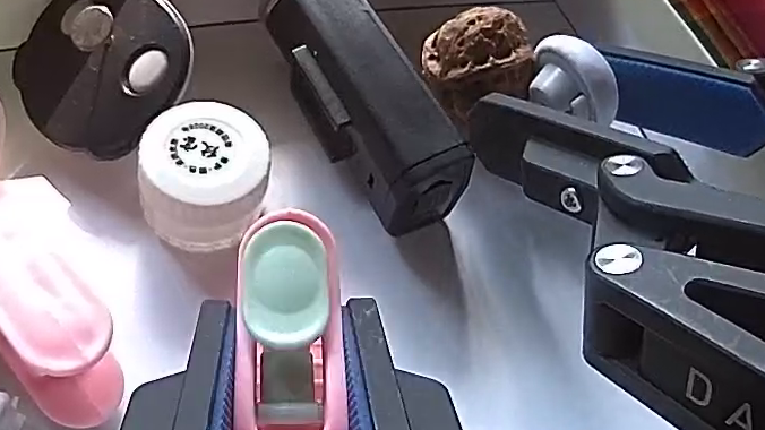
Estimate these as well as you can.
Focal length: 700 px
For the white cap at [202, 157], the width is 2.5 centimetres.
